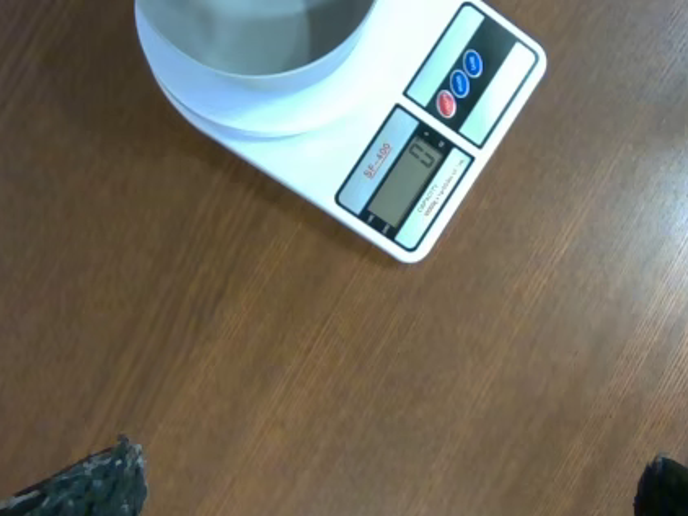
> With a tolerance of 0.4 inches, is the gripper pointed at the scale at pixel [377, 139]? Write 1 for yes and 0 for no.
0
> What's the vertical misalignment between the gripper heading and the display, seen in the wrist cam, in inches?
Up by 0.3 inches.
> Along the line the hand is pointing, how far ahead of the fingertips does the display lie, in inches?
About 9.5 inches.
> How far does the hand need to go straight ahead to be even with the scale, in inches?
About 9.5 inches.
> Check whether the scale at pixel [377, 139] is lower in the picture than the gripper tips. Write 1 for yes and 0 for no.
0.
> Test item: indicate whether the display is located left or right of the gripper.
Right.
